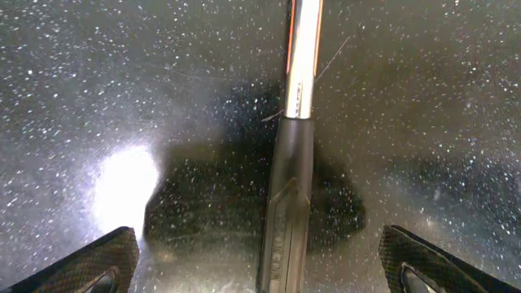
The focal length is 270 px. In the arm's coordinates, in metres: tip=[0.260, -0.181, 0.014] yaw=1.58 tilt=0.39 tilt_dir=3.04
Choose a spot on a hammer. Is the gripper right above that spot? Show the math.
Hammer: at (293, 163)
Going straight down, the gripper lands at: (258, 220)
Error right in the picture ~ 0.012 m
Error up in the picture ~ 0.025 m
Picture right, in the arm's axes = (cos(yaw), sin(yaw)) = (cos(1.58), sin(1.58)) = (-0.009, 1.000)
Picture up, in the arm's axes = (-sin(yaw), cos(yaw)) = (-1.000, -0.009)
Move = error right * picture right + error up * picture up = 0.012 * (-0.009, 1.000) + 0.025 * (-1.000, -0.009) = (-0.025, 0.012) m
New position = tip + move = (0.260, -0.181) + (-0.025, 0.012) = (0.235, -0.169) m
Distance to move = sqrt((-0.025)**2 + 0.012**2) = 0.028 m
Lined up (within 0.02 m)? 0.028 >= 0.02, so no
